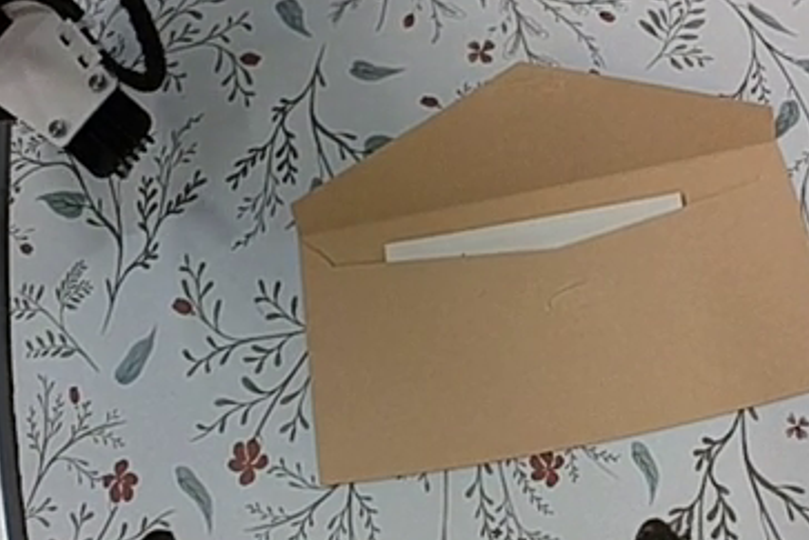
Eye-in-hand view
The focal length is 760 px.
Query: Is the 0.34 m finger gap wide enough to fit the envelope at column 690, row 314? Reply YES or NO.
Result: YES.
Query: Does the envelope need to be pushed right or left to be horizontally centred in the photo?
Result: Left.
